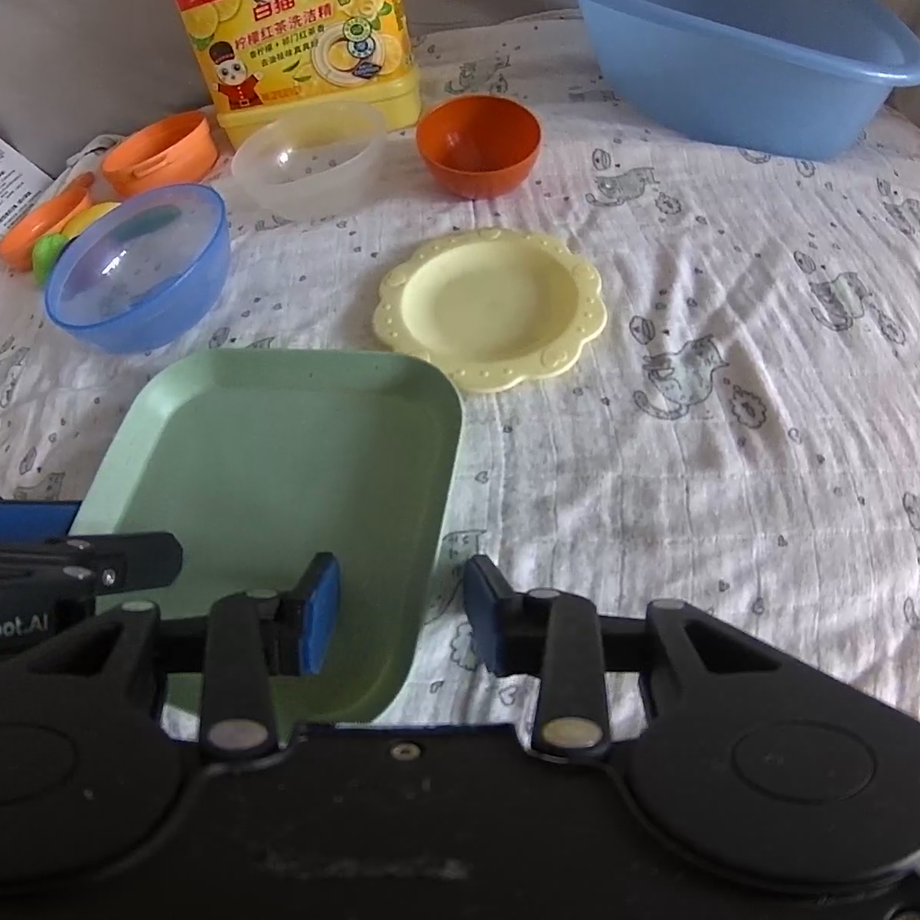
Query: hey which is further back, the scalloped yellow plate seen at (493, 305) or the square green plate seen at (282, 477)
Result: the scalloped yellow plate
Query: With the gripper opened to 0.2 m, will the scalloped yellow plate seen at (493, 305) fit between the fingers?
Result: yes
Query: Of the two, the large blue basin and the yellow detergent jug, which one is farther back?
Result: the yellow detergent jug
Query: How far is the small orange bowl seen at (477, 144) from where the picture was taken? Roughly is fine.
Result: 0.29 m
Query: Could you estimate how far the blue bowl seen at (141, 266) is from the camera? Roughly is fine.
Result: 0.29 m
